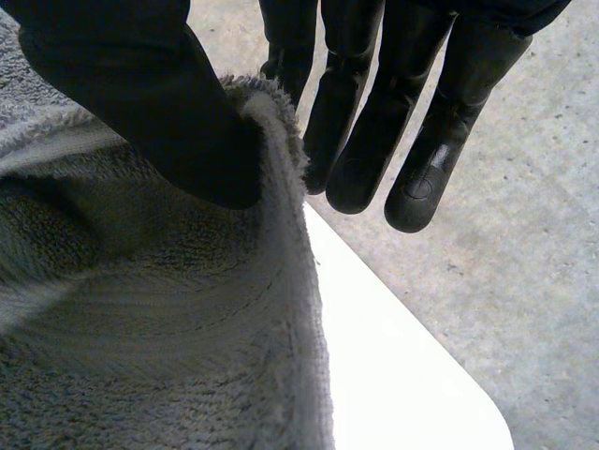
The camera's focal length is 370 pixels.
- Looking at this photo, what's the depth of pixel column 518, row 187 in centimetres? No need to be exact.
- 56 centimetres
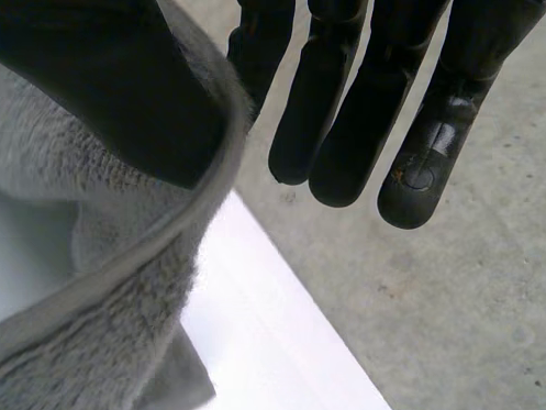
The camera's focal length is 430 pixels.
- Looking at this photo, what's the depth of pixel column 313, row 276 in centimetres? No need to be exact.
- 71 centimetres
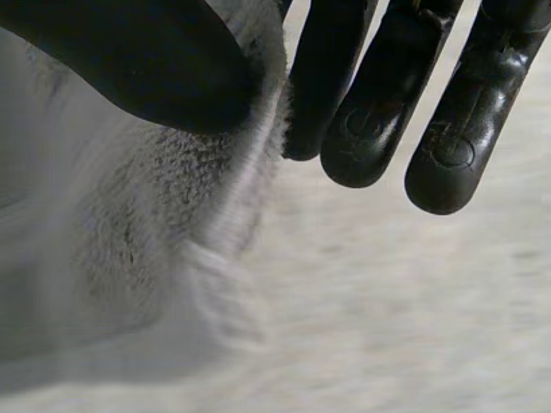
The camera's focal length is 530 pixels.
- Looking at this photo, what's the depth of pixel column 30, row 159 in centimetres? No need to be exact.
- 52 centimetres
